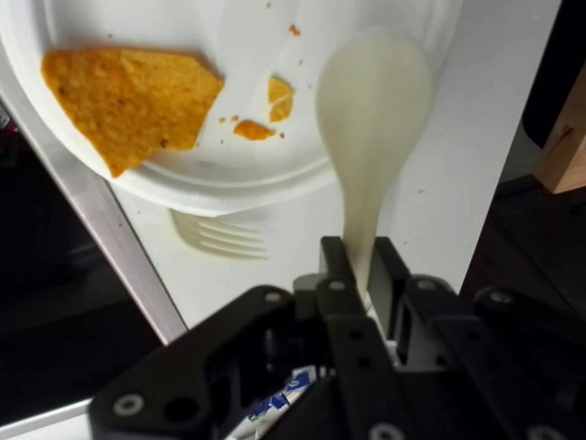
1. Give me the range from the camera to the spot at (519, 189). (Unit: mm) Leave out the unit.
1569
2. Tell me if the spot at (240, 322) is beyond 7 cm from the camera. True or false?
true
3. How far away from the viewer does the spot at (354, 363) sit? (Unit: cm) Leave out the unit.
8.9
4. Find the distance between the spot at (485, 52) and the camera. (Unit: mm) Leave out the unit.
197
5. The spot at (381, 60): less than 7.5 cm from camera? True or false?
false
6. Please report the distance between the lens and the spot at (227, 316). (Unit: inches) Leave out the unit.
4.4
